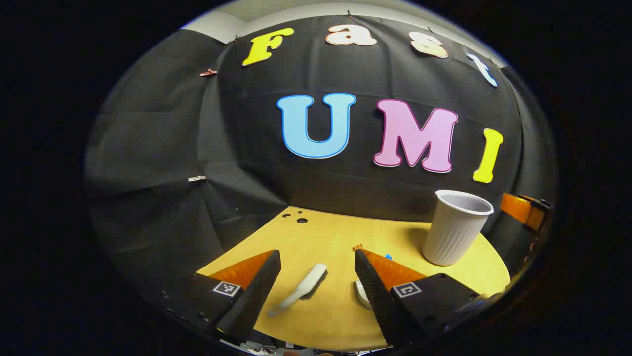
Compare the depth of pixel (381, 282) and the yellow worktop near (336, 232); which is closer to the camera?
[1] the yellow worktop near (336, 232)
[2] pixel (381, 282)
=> [2]
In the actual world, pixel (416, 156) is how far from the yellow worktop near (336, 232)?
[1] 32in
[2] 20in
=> [2]
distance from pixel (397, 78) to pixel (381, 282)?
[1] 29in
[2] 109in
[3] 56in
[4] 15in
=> [1]
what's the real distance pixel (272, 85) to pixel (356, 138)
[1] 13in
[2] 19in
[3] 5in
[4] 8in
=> [2]
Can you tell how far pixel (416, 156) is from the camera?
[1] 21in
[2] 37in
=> [1]
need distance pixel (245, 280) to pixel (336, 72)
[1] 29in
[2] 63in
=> [1]
